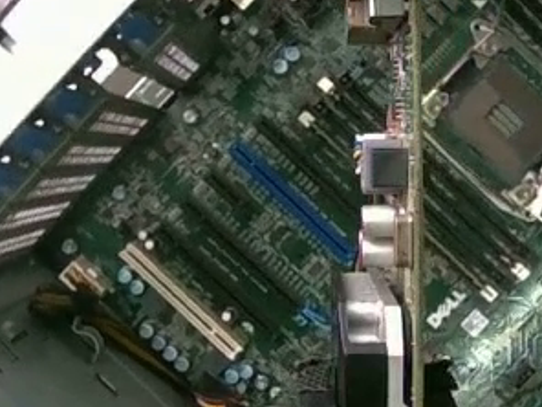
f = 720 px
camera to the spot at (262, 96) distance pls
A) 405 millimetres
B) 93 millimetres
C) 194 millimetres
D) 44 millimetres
A
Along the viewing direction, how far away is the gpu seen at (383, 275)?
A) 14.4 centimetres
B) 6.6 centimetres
A
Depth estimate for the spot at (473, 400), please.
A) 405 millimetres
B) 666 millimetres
A
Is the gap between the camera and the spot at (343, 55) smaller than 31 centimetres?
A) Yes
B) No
B
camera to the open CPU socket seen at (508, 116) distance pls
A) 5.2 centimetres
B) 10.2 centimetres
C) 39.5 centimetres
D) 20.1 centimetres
C
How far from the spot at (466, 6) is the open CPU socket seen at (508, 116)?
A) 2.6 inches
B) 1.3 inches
A
